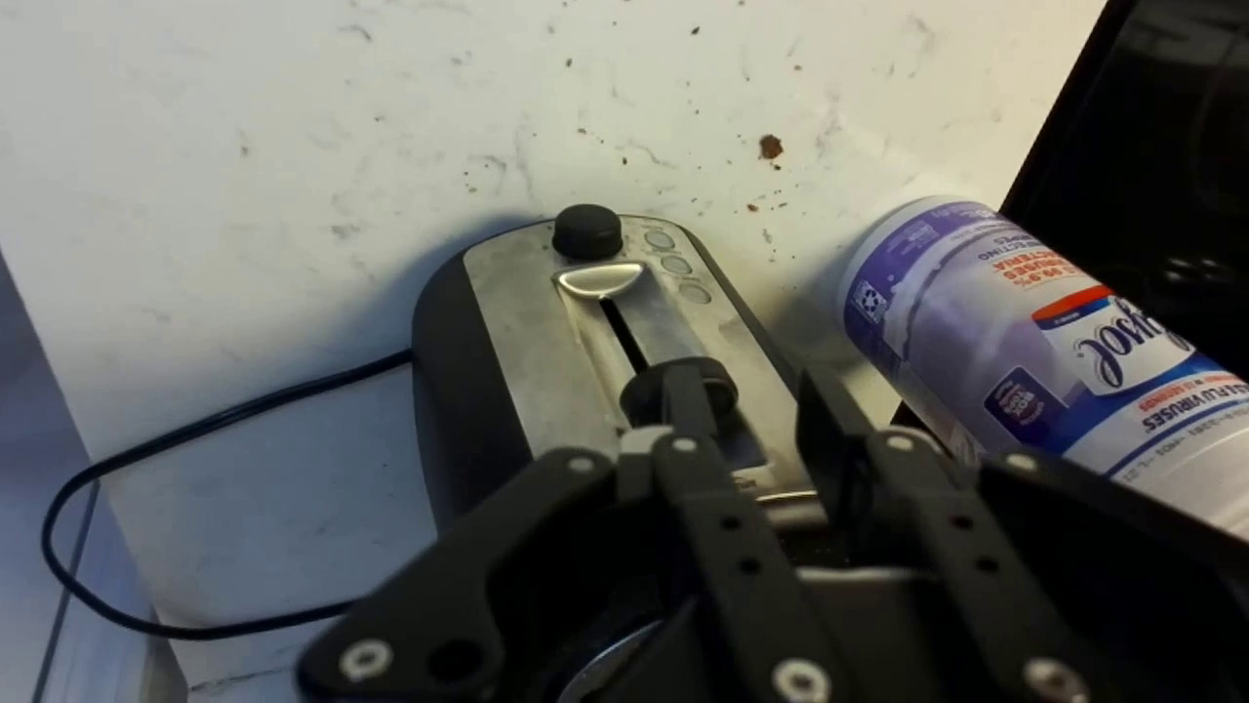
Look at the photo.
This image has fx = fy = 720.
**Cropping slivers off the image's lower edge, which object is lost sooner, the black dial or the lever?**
The lever

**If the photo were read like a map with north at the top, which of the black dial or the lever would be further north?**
The black dial

